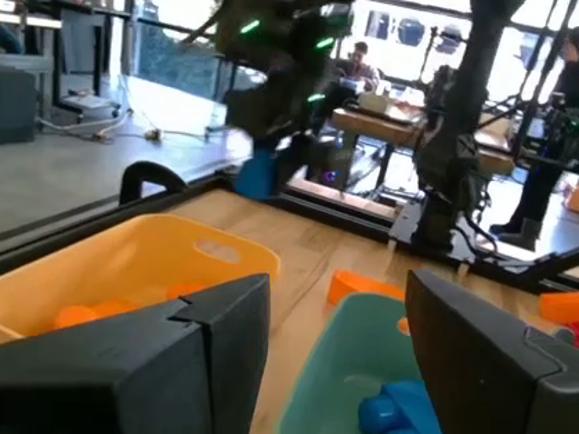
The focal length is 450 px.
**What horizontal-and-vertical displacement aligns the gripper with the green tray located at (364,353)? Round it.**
right: 2 in, down: 7 in

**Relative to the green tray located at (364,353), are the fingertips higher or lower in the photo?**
higher

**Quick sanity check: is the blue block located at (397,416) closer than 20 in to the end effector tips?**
yes

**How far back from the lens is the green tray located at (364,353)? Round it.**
15 in

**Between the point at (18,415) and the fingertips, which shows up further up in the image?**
the fingertips

